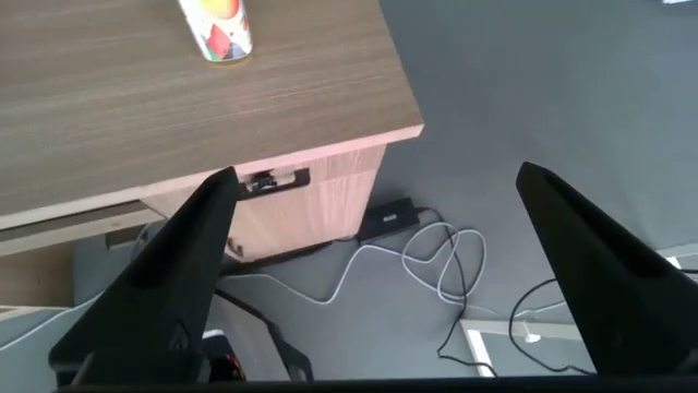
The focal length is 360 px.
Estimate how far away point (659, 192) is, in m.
1.254
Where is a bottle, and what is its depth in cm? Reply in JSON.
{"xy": [218, 26], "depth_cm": 37.9}
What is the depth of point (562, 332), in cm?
65.9
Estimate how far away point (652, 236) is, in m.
1.199
